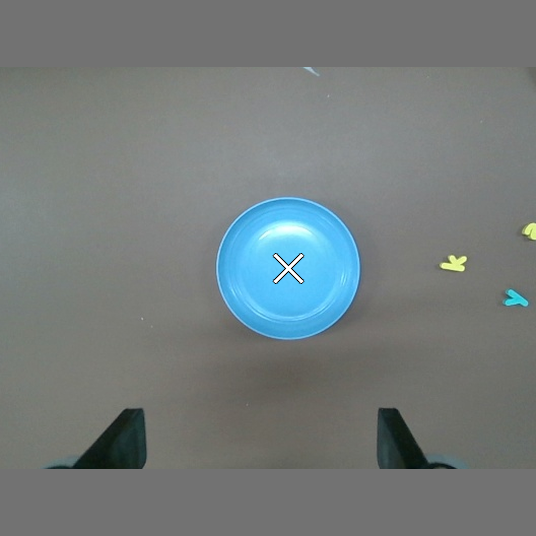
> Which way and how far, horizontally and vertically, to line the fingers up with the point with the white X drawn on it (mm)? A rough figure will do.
right by 12 and up by 27
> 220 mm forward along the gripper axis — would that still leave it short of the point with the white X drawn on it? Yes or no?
yes
